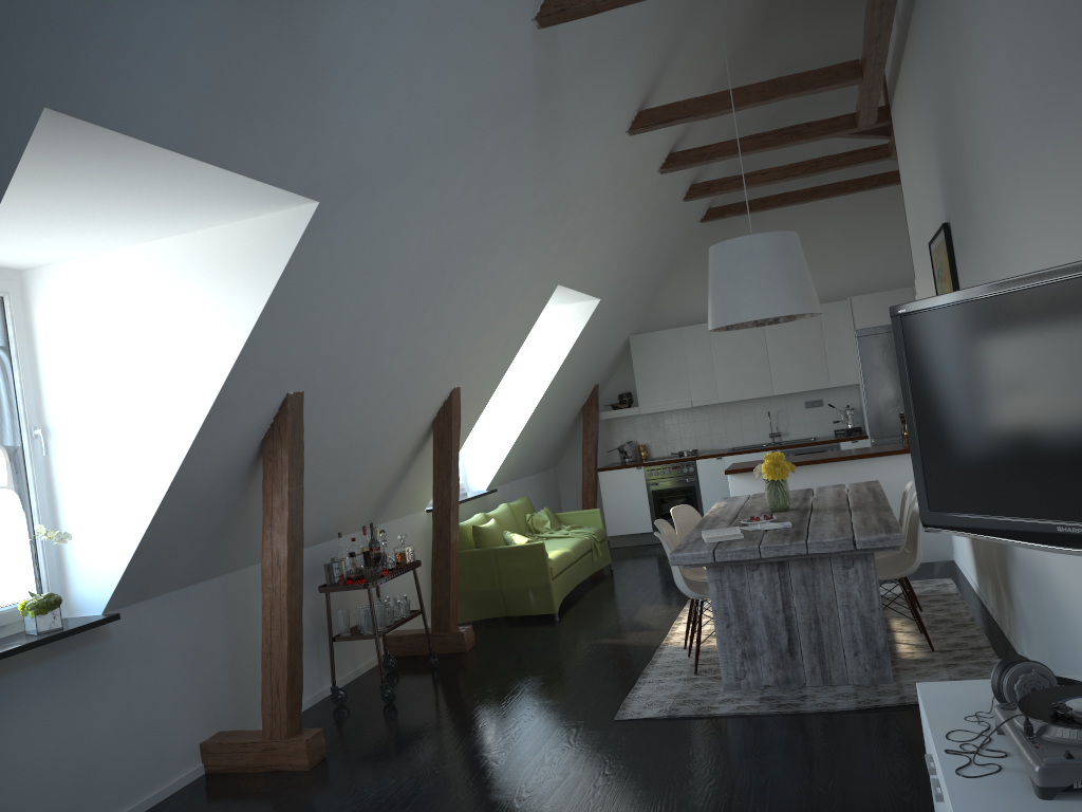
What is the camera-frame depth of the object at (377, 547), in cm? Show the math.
Opposite edges: (373, 528), (379, 573)
Actual size across the line of sight: about 29.6 cm
Apparent size = sqrt((379 - 373)^2 + (573 - 528)^2) = 45 px
Focal length: about 940 px
Distance from the camera = focal length * actual size / apparent size = 940 * 29.6 / 45 = 618.3 cm
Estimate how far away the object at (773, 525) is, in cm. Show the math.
Opposite edges: (758, 526), (792, 524)
Actual size across the line of sight: about 18.9 cm
Apparent size = sqrt((792 - 758)^2 + (526 - 524)^2) = 34 px
Distance from the camera = focal length * actual size / apparent size = 940 * 18.9 / 34 = 522.5 cm
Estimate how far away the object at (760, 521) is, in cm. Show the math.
Opposite edges: (739, 523), (781, 521)
Actual size across the line of sight: about 23.7 cm
Apparent size = sqrt((781 - 739)^2 + (523 - 521)^2) = 42 px
Distance from the camera = focal length * actual size / apparent size = 940 * 23.7 / 42 = 530.4 cm
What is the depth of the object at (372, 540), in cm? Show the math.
Opposite edges: (373, 522), (373, 552)
Actual size across the line of sight: about 20.0 cm
Apparent size = 552 - 522 = 30 px
Distance from the camera = focal length * actual size / apparent size = 940 * 20.0 / 30 = 626.7 cm
